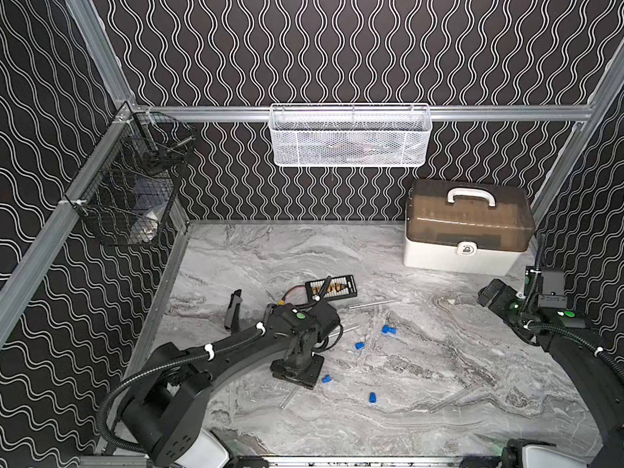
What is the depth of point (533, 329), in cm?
61.4
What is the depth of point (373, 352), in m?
0.94
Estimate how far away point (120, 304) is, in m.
0.92
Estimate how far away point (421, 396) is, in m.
0.87
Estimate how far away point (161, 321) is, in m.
1.01
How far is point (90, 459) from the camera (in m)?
0.79
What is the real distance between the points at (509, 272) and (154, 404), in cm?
96.8
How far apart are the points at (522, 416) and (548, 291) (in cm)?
37.0
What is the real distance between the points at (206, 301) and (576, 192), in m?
1.10
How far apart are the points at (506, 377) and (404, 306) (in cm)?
30.9
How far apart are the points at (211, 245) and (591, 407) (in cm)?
103.9
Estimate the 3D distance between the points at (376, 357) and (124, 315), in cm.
65.9
